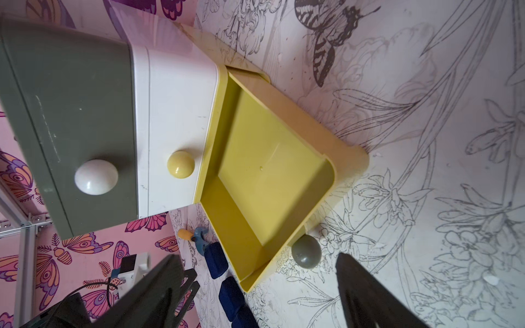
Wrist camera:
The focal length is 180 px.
Hey, is the white ball knob within 73 millimeters of your fingertips right now? Return a boolean. -> false
